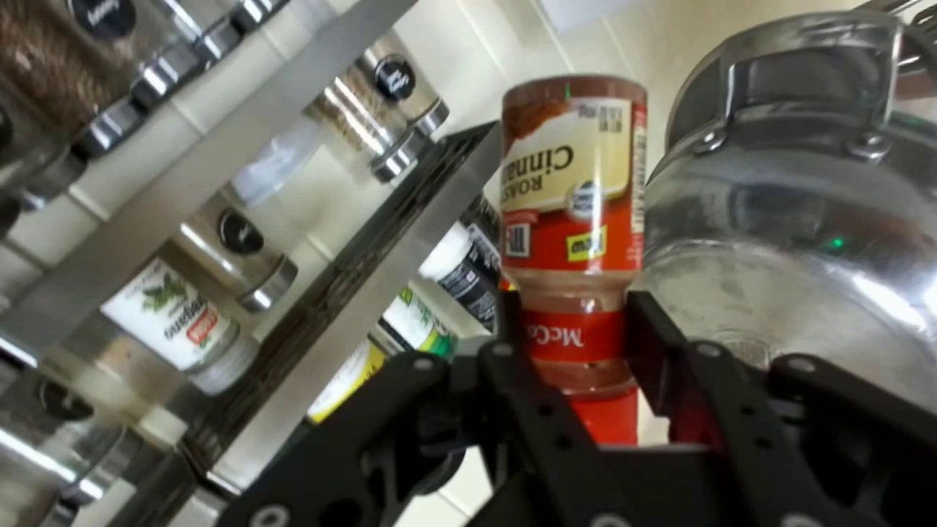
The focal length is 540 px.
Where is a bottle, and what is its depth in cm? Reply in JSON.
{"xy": [574, 118], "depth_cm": 14.3}
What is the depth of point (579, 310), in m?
0.147
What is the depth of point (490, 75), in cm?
49.8
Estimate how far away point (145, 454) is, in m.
0.347
